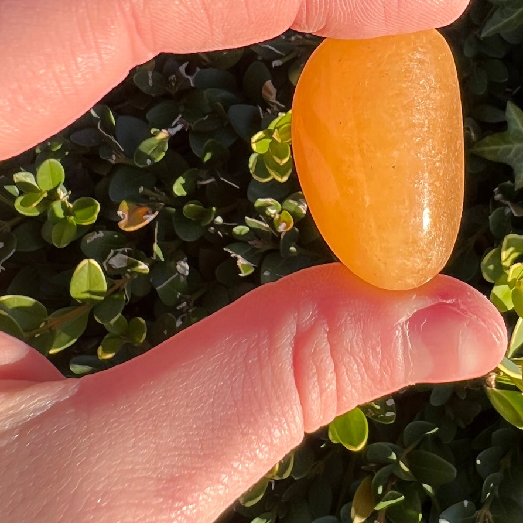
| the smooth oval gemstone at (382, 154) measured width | 2.9 cm |
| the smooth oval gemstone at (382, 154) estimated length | 4.2 cm |
